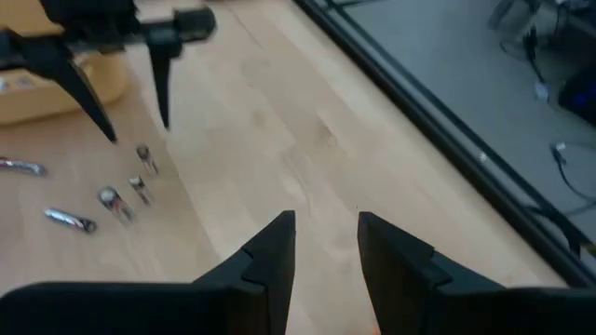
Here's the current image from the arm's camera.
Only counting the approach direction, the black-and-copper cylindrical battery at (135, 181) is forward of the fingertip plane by 0.15 metres.
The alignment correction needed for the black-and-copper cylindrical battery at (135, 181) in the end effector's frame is 0.16 metres to the left and 0.05 metres down.
